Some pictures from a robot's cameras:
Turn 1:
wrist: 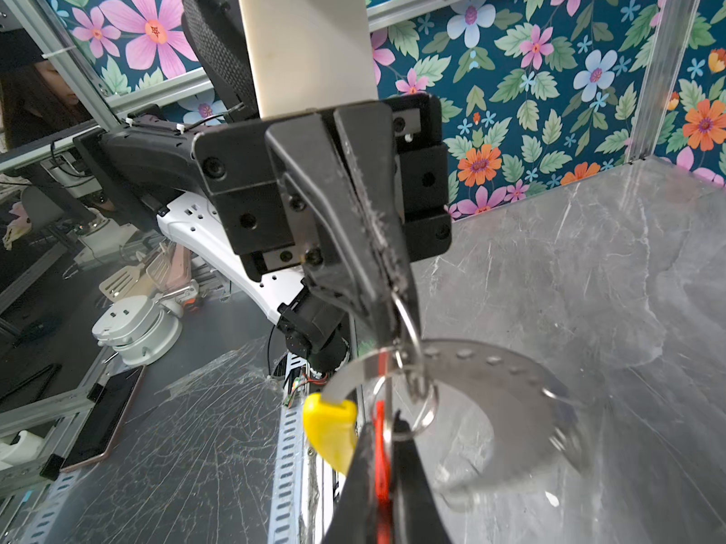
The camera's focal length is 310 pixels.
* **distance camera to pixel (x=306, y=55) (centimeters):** 12
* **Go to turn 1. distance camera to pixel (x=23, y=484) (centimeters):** 52
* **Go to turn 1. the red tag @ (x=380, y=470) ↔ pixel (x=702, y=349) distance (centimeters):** 51
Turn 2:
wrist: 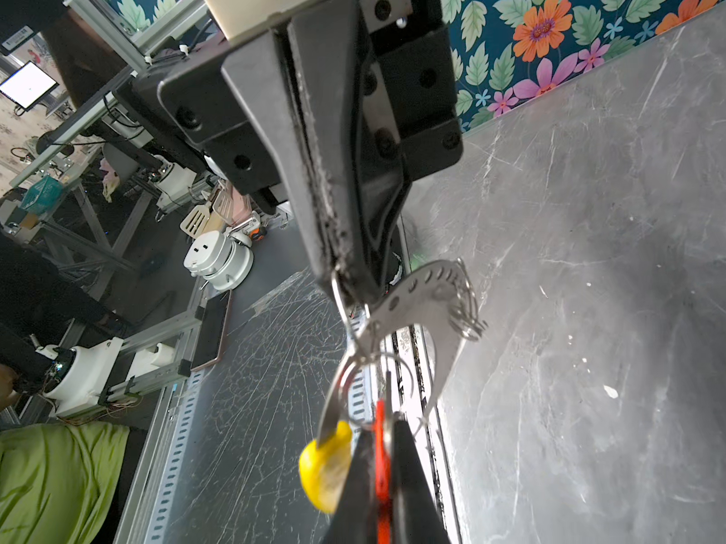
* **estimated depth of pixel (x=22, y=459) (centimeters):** 71
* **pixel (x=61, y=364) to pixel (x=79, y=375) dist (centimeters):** 5
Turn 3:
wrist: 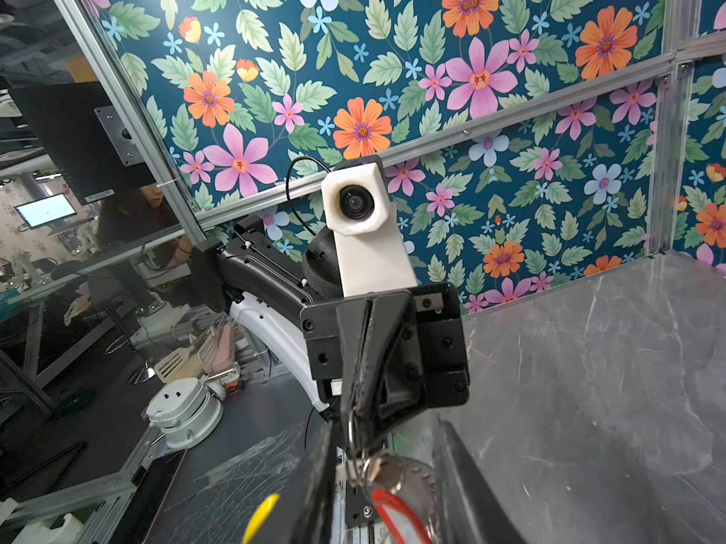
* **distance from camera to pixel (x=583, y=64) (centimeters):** 57
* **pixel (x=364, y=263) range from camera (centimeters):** 20
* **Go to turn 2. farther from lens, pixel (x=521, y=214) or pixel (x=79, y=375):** pixel (x=79, y=375)
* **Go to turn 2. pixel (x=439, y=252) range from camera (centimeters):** 50
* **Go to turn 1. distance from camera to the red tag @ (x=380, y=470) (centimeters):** 7
